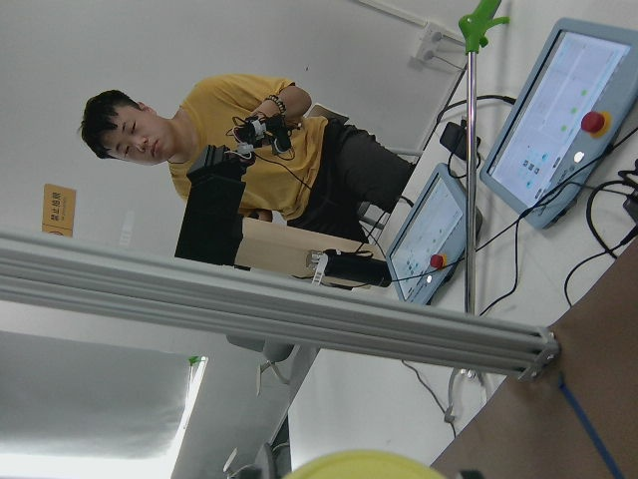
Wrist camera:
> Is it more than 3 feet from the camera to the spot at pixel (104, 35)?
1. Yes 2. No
1
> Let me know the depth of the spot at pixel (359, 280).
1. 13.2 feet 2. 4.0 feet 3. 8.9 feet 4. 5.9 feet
2
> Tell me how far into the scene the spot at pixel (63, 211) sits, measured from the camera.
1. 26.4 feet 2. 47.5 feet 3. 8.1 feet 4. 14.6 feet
3
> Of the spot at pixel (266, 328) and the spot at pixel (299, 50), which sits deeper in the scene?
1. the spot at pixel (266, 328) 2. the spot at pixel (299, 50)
2
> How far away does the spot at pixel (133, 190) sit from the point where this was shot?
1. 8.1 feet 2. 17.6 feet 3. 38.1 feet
1
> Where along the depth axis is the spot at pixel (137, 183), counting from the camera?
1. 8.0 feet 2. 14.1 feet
1
